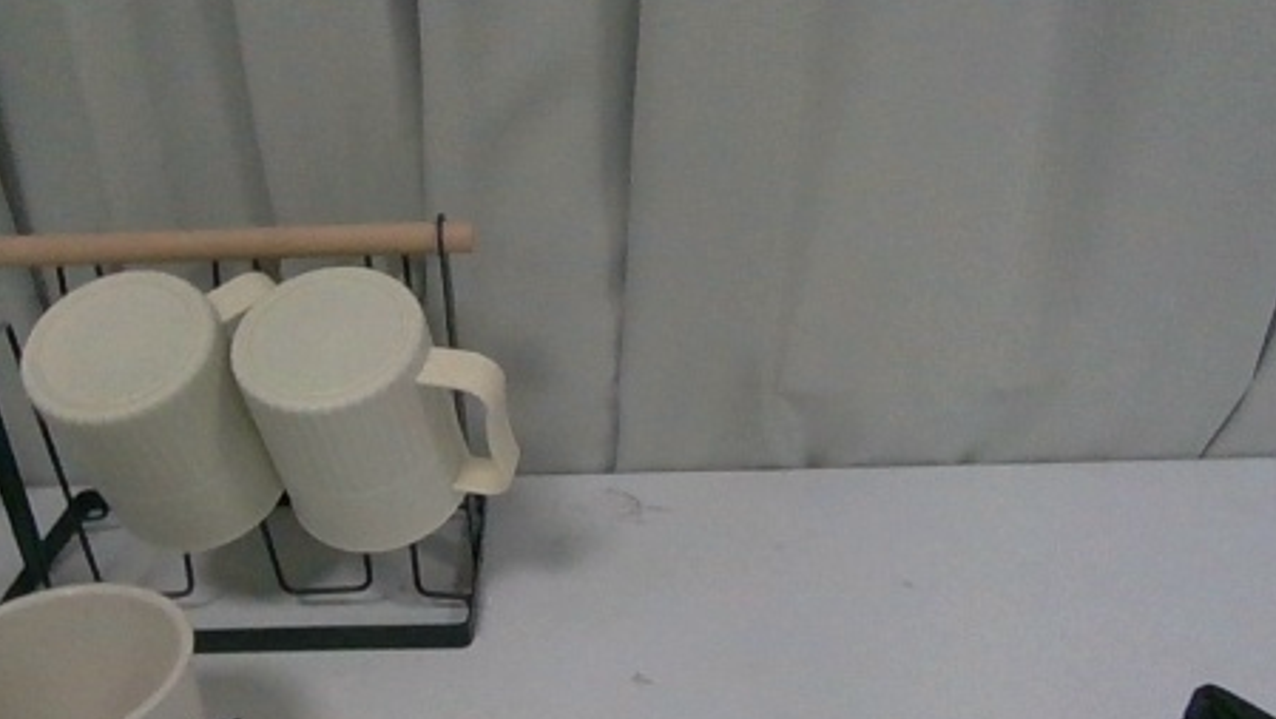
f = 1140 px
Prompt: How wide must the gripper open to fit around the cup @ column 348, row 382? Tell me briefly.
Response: The cup @ column 348, row 382 is approximately 3.4 inches in width.

